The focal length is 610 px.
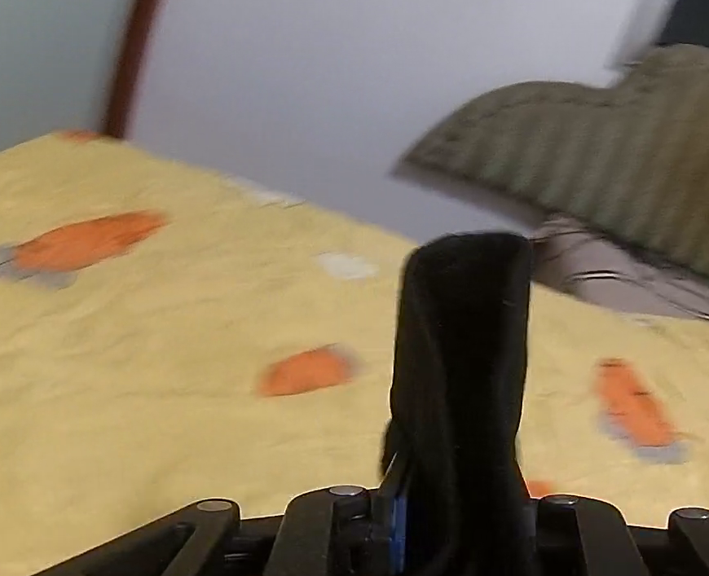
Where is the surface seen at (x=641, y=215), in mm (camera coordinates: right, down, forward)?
(714, -192, 1402)

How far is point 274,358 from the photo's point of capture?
0.487 meters

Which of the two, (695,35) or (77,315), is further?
(695,35)

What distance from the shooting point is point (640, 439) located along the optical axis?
533 mm

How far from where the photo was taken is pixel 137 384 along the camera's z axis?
15.82 inches

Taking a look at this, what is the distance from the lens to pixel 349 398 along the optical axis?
469 millimetres

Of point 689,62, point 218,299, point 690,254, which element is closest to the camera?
point 218,299

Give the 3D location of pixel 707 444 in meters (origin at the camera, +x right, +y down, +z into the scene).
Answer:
(0.378, 0.169, 0.562)

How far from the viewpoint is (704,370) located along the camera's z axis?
0.755 meters

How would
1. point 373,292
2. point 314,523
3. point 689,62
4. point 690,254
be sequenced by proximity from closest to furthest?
point 314,523, point 373,292, point 689,62, point 690,254

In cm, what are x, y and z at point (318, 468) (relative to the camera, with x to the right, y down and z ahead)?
(-2.6, 11.7, 38.6)

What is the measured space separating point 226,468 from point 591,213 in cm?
128.6

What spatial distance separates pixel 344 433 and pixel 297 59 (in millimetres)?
1198

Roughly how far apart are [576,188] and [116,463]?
1.316 metres

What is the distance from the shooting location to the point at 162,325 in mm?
476

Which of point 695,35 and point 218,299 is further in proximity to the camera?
point 695,35

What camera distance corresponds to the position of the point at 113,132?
1.480m

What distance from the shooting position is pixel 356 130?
4.809 feet

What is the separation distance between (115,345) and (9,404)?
0.352 ft

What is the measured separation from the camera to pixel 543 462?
460 millimetres

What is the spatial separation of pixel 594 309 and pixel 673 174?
75.0 cm

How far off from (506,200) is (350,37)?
56.2 cm

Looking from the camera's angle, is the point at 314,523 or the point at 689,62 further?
the point at 689,62
